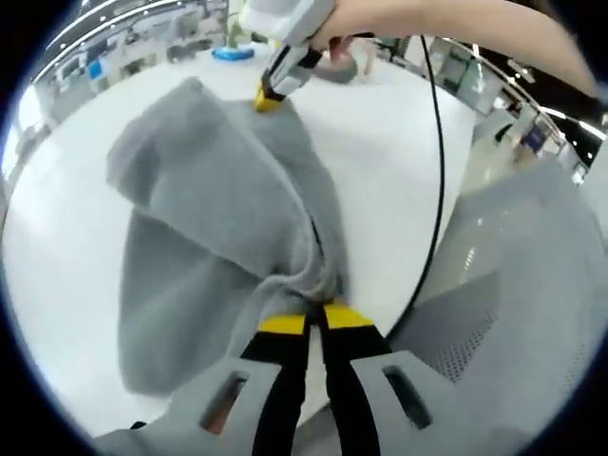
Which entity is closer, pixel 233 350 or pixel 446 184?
pixel 233 350

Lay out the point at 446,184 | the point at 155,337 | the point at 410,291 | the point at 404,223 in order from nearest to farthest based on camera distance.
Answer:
the point at 155,337
the point at 410,291
the point at 404,223
the point at 446,184

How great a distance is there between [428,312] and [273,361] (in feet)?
0.475

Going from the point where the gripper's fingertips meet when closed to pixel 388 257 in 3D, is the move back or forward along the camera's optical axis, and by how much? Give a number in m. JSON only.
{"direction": "forward", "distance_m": 0.048}

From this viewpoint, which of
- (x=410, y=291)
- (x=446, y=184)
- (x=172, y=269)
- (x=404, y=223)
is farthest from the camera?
(x=446, y=184)

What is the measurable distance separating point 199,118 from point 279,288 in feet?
0.649

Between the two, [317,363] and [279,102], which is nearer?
[317,363]

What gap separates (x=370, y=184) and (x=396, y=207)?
3.9 centimetres

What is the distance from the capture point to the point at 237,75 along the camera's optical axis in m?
0.395

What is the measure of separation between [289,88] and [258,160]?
0.094 metres

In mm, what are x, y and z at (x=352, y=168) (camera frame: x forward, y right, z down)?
(233, 50, -65)

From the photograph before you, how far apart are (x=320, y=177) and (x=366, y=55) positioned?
1.747 feet

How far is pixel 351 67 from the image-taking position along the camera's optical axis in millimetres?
391

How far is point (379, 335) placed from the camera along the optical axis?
75 millimetres

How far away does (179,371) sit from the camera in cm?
8.9

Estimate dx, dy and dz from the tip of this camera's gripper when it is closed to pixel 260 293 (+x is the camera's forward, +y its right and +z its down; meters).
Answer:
(0.001, -0.031, -0.004)

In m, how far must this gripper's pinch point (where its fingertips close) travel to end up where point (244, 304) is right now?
0.043

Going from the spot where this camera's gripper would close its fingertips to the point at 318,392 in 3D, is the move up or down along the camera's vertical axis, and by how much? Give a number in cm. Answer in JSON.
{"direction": "down", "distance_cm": 6.7}

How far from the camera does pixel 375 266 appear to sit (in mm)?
166

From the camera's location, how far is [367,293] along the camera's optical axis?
0.497 ft

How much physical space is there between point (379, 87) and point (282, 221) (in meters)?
0.593

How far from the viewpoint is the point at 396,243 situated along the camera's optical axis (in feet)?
0.600

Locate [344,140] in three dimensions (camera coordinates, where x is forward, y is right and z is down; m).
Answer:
(0.267, 0.047, -0.117)

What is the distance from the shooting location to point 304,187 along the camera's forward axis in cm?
18.1

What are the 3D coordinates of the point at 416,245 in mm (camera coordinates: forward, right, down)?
(186, 107, 23)

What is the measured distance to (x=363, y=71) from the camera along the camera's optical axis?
19.18 inches

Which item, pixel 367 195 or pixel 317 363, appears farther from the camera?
pixel 367 195
